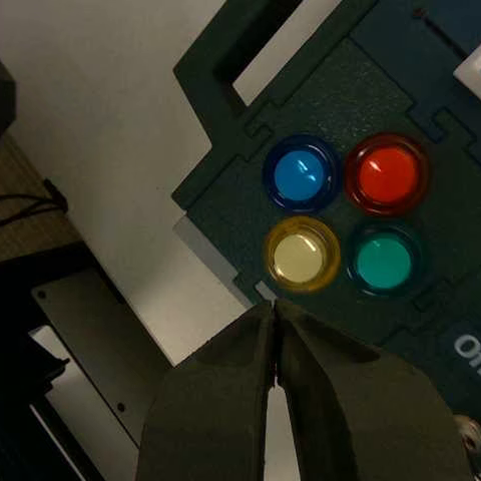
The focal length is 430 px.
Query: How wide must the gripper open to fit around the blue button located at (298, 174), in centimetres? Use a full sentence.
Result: The blue button located at (298, 174) is approximately 1.9 centimetres in width.
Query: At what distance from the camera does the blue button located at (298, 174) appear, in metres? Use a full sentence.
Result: Measured from the camera, the blue button located at (298, 174) is 0.166 metres away.
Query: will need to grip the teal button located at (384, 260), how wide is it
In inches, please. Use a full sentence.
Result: A grasp on the teal button located at (384, 260) requires a jaw opening of about 0.8 inches.
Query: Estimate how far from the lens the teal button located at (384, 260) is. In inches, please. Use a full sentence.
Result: In camera coordinates, the teal button located at (384, 260) has a depth of 6.4 inches.
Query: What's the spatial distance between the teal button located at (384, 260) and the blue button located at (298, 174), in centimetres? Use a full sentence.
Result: Measured point to point, the teal button located at (384, 260) and the blue button located at (298, 174) are 4.6 centimetres apart.
